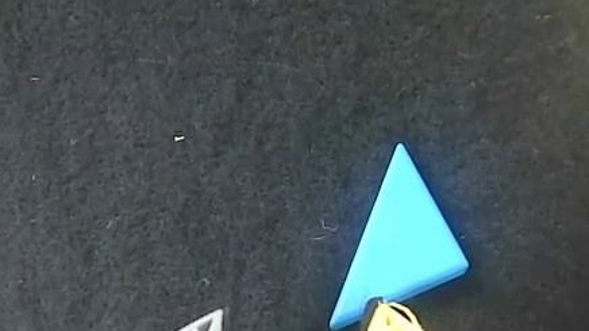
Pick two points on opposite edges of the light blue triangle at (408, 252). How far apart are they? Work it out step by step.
Actual size ≈ 2.4 cm
Edge pixels: (362, 234), (463, 273)
Size in the image = √((463 - 362)² + (273 - 234)²) = 108 px
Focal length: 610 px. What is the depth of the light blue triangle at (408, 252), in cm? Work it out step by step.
Distance from the camera = focal length · actual size / size in the image = 610 · 2.4 / 108 = 13.6 cm
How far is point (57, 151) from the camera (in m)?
0.18
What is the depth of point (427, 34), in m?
0.16
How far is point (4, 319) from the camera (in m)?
0.17
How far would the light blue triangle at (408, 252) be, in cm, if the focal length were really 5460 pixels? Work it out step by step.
Distance from the camera = focal length · actual size / size in the image = 5460 · 2.4 / 108 = 121.3 cm
